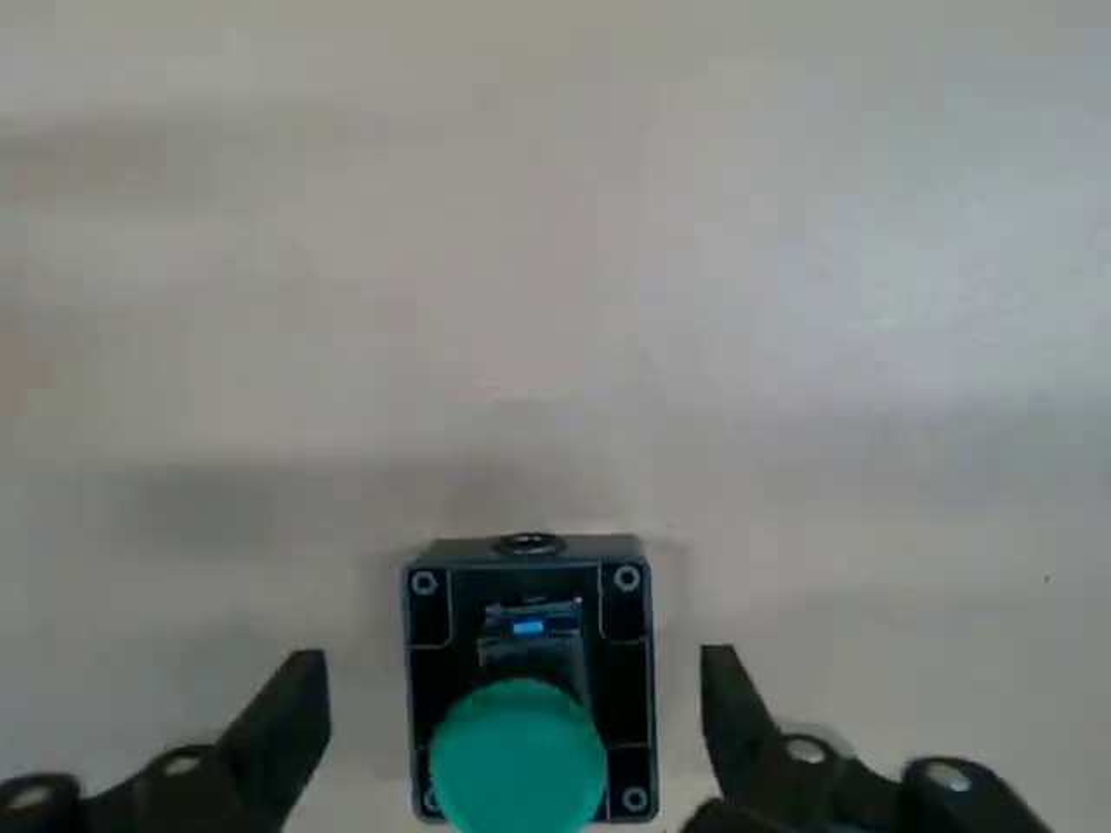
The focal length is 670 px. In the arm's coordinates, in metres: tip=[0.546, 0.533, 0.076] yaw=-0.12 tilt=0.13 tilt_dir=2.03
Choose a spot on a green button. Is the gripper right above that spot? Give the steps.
Green button: at (518, 754)
Going straight down, the gripper lands at: (536, 612)
Offset right in the picture ~ -0.001 m
Offset up in the picture ~ -0.025 m
Picture right, in the arm's axes = (cos(yaw), sin(yaw)) = (cos(-0.12), sin(-0.12)) = (0.993, -0.120)
Picture up, in the arm's axes = (-sin(yaw), cos(yaw)) = (0.120, 0.993)
Move = offset right * picture right + offset up * picture up = -0.001 * (0.993, -0.120) + (-0.025) * (0.120, 0.993) = (-0.004, -0.025) m
Goal = tip + move = (0.546, 0.533) + (-0.004, -0.025) = (0.542, 0.508) m
Distance to move = sqrt((-0.004)**2 + (-0.025)**2) = 0.025 m
Lined up (within 0.02 m)? 0.025 >= 0.02, so no
